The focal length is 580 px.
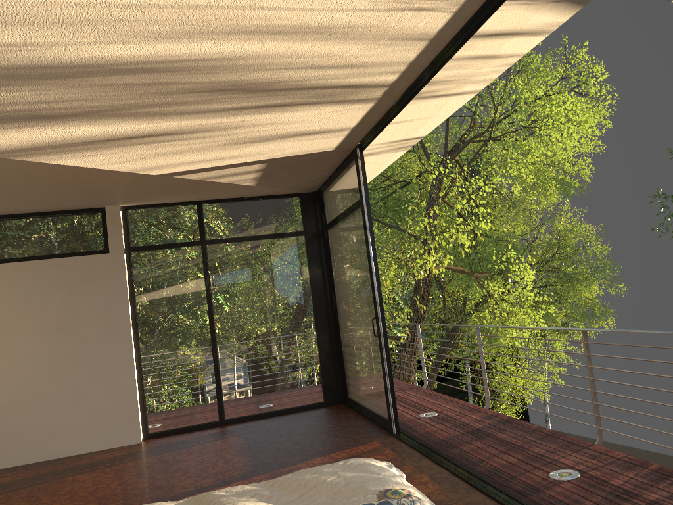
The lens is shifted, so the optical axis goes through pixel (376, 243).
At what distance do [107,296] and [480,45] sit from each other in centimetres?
464

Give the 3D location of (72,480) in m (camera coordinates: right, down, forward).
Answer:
(-2.50, 1.95, 4.77)

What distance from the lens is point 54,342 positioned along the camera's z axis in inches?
230

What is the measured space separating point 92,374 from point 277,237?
2374mm

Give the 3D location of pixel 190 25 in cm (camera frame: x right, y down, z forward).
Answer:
(-70, -82, 218)

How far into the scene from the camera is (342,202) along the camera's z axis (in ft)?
19.0

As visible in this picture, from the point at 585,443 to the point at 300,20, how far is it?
3254mm

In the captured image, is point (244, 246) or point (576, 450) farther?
point (244, 246)

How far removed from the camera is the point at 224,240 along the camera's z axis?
257 inches

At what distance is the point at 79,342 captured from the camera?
5907 millimetres

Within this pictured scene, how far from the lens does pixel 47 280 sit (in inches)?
232

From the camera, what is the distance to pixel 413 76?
3566 millimetres

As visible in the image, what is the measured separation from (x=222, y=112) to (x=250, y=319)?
3695mm

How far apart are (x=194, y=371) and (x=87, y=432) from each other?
1.16m

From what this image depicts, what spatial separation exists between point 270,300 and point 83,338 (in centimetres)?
193

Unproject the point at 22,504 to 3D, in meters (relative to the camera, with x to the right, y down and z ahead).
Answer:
(-2.61, 1.92, 4.27)

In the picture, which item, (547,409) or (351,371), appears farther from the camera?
(547,409)

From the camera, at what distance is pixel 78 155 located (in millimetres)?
3259

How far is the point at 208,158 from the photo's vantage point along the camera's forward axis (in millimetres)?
4085

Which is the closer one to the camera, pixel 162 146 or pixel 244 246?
pixel 162 146

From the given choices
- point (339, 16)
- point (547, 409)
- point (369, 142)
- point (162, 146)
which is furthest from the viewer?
point (547, 409)

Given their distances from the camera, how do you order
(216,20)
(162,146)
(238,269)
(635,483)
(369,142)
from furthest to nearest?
(238,269) → (369,142) → (162,146) → (635,483) → (216,20)

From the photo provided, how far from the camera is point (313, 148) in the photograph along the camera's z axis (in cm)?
472
